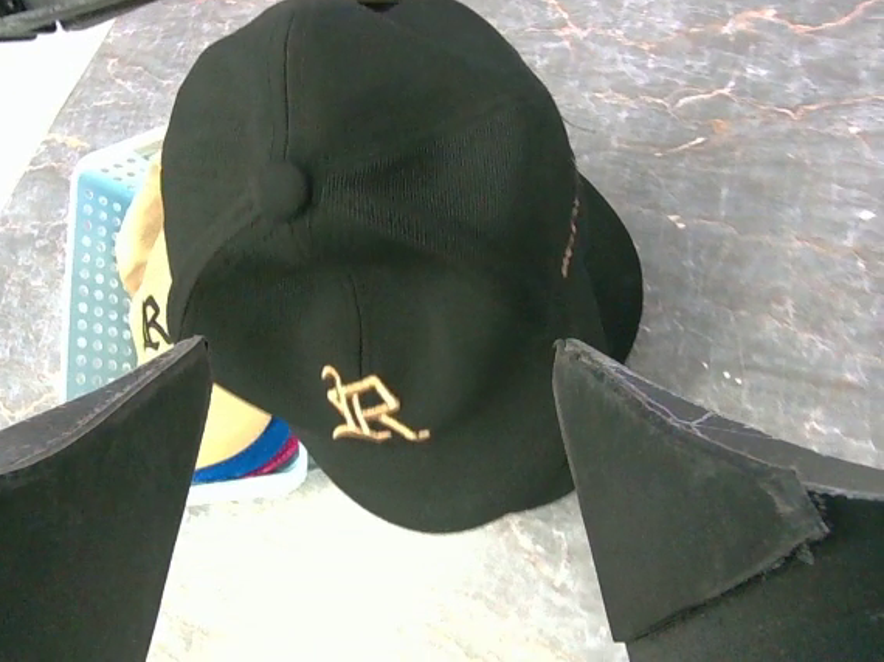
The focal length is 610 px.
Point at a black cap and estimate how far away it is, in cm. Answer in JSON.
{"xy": [430, 242], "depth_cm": 18.3}
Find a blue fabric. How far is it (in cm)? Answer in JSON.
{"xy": [265, 448], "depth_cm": 43.8}
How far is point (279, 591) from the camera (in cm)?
45.0
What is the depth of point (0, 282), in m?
0.646
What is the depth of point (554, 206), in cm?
20.8
